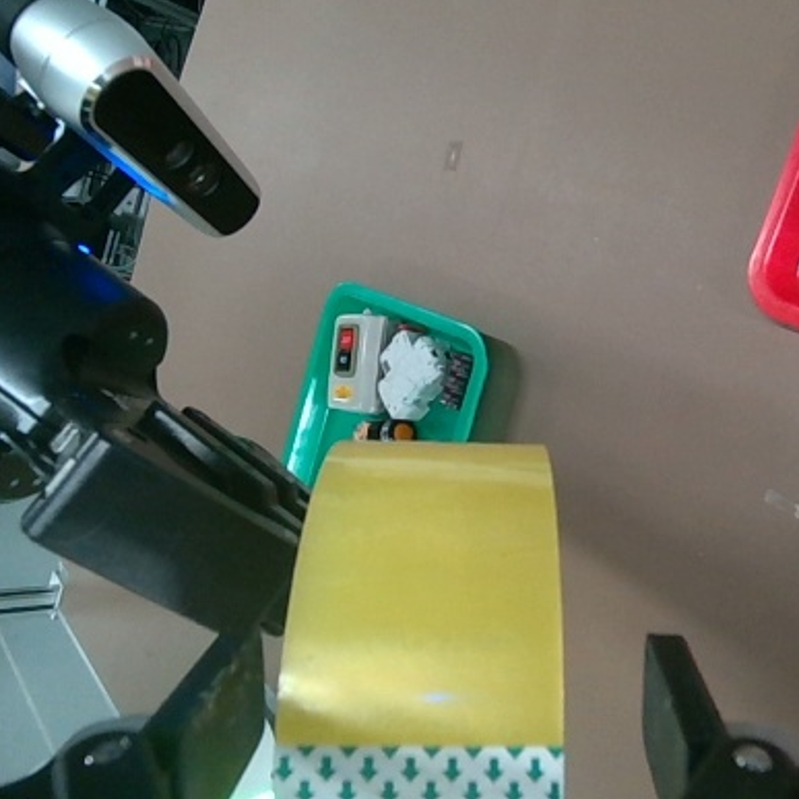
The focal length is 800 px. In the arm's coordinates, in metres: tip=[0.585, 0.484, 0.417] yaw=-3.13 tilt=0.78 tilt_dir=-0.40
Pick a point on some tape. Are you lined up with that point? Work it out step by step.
Tape: pixel (422, 643)
Where the gripper would land, going straight down: (460, 663)
Offset right in the picture ~ -0.006 m
Offset up in the picture ~ 0.004 m
Picture right, in the arm's axes = (cos(yaw), sin(yaw)) = (cos(-3.13), sin(-3.13)) = (-1.000, -0.012)
Picture up, in the arm's axes = (-sin(yaw), cos(yaw)) = (0.012, -1.000)
Move = offset right * picture right + offset up * picture up = -0.006 * (-1.000, -0.012) + 0.004 * (0.012, -1.000) = (0.006, -0.004) m
Target = tip + move = (0.585, 0.484) + (0.006, -0.004) = (0.591, 0.480) m
Length of the move = sqrt(0.006**2 + (-0.004)**2) = 0.007 m
Lined up (within 0.02 m)? 0.007 < 0.02, so yes
